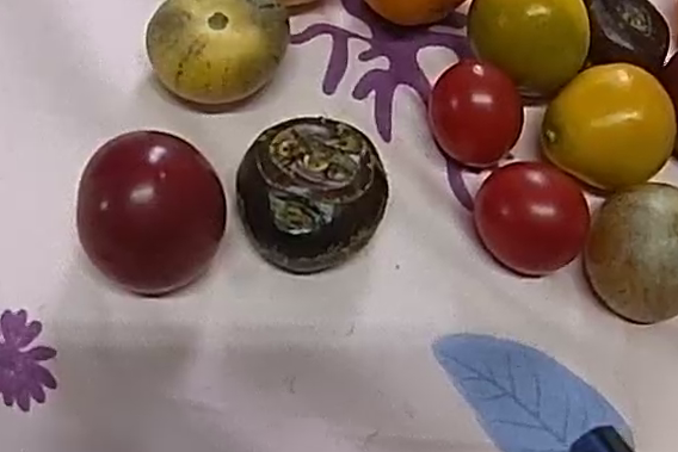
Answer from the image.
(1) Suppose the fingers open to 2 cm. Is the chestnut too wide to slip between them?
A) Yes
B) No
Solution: A
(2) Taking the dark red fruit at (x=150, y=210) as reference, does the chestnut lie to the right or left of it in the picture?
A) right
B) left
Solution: A
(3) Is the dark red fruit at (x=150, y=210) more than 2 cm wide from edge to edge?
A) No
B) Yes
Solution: B
